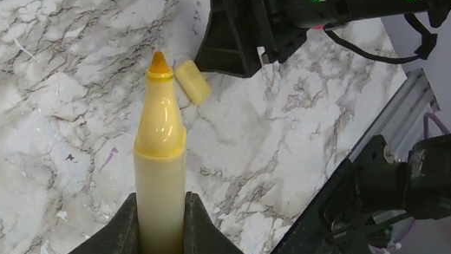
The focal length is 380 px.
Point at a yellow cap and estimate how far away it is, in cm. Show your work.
Location: (191, 79)
Opposite edges: (181, 63), (204, 99)
Apparent size = sqrt((204 - 181)**2 + (99 - 63)**2) = 43 px
Real size ~ 4.3 cm
Depth = focal length * real size / apparent size = 380 * 4.3 / 43 = 38.0 cm
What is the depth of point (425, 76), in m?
0.686
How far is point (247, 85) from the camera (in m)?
0.435
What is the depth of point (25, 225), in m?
0.281
